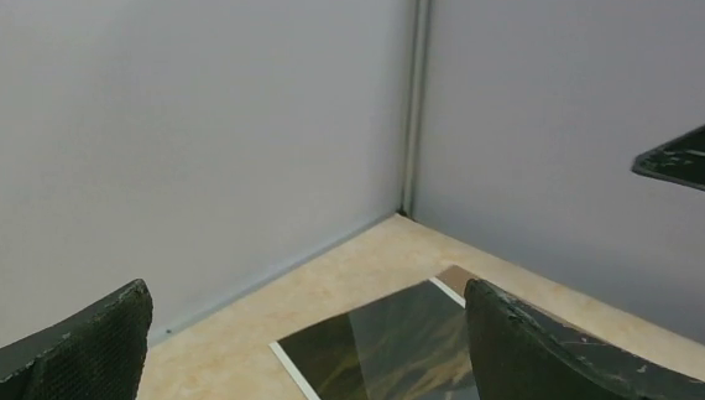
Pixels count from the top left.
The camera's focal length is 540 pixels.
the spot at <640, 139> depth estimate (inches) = 31
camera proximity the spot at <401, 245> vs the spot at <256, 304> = spot at <256, 304>
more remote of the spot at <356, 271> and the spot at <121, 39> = spot at <356, 271>
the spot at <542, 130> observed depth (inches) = 35
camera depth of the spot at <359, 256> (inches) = 37
